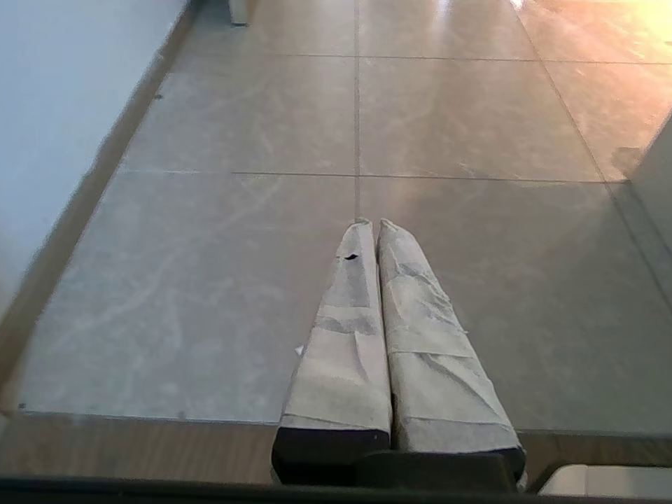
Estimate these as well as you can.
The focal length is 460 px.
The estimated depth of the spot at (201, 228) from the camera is 101.3cm.
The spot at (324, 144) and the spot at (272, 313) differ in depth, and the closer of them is the spot at (272, 313).
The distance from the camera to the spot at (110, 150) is 111.2cm.
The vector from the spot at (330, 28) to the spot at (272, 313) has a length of 125.5cm.
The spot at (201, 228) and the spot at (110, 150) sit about 33.9cm from each other.
